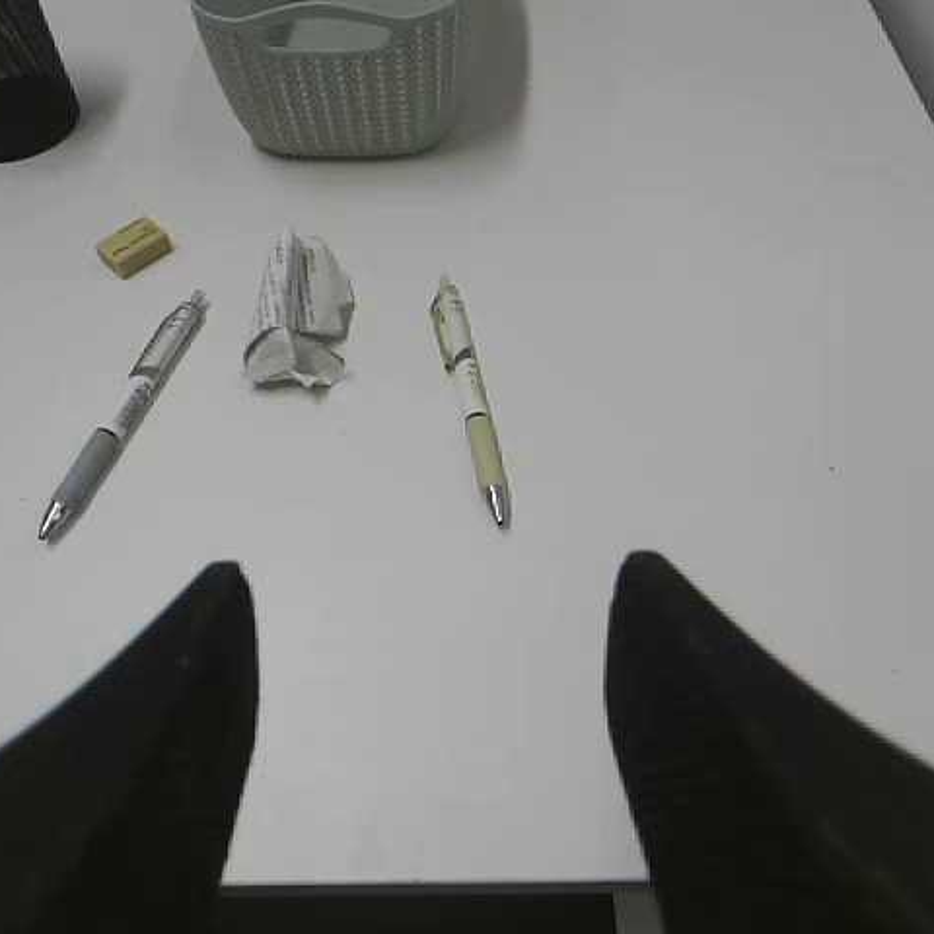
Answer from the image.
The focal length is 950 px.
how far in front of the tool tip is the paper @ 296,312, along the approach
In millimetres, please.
322 mm
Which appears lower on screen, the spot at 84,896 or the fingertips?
the spot at 84,896
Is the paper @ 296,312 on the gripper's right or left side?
left
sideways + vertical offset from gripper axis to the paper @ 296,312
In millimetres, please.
left: 57 mm, down: 58 mm
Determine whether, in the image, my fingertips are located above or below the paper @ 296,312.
below
